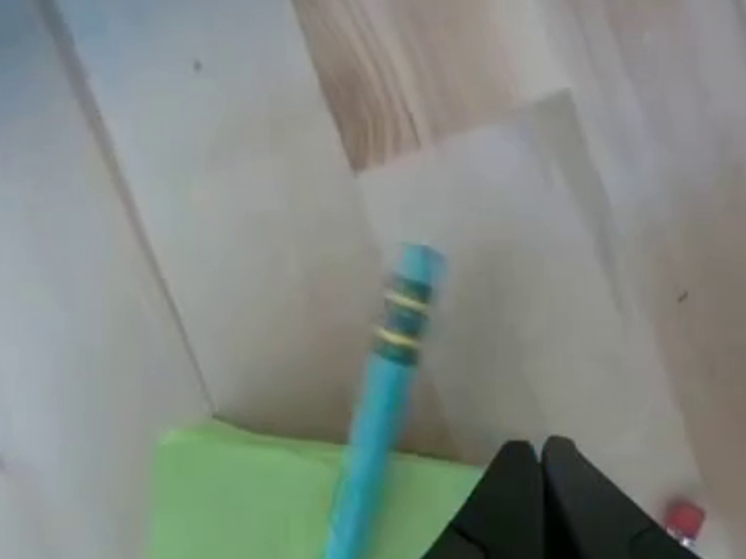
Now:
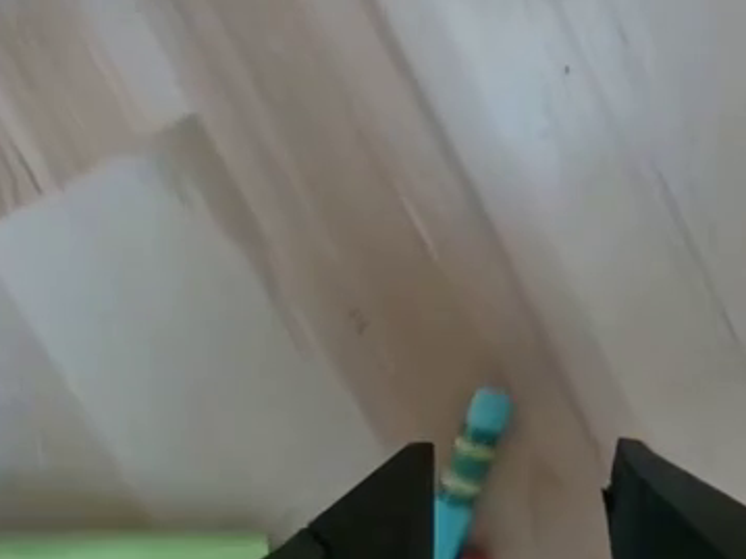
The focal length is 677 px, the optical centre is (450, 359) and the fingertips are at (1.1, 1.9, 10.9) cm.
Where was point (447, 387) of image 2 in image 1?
out of view
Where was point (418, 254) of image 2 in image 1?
[744, 239]
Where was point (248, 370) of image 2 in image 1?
[570, 327]
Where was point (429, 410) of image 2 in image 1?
[729, 383]
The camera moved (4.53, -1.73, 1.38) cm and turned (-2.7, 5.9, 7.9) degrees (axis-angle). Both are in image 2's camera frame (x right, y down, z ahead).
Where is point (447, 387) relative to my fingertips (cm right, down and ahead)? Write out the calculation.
Same point in image 1: out of view, so can't triangulate
Depth ≈ 12.4 cm
Right of the camera = (x - centre x) · depth / focal length = (447 - 450) · 12.4 / 677 = -0.1 cm
Down from the camera = (y - centre y) · depth / focal length = (387 - 359) · 12.4 / 677 = 0.5 cm
From the fingertips = (right, down, depth) - fingertips = (-0.1, 0.5, 12.4) - (1.1, 1.9, 10.9) = (-1.2, -1.4, 1.5) cm
Between the fingers? no
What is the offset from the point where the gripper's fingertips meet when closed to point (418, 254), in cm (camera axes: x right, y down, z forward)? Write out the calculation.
Same point in image 1: (744, 239)
Lens distortion: small
Corrected for the turn = (744, 239) rotated by (2.7, -5.9, -7.9) degrees = (647, 177)
Disparity in x = 647 - 418 = 229 px
Pixels from centre = 647 - 450 = 197 px
Depth = (focal length · move right - pixels from centre · move ahead) / disparity = (677 · 4.53 - 197 · 1.38) / 229 = (3066.81 - 271.86) / 229 = 2794.95 / 229 = 12.2 cm
Right of the camera = (x - centre x) · depth / focal length = (418 - 450) · 12.2 / 677 = -0.6 cm
Down from the camera = (y - centre y) · depth / focal length = (254 - 359) · 12.2 / 677 = -1.9 cm
From the fingertips = (right, down, depth) - fingertips = (-0.6, -1.9, 12.2) - (1.1, 1.9, 10.9) = (-1.7, -3.8, 1.3) cm
Between the fingers? no
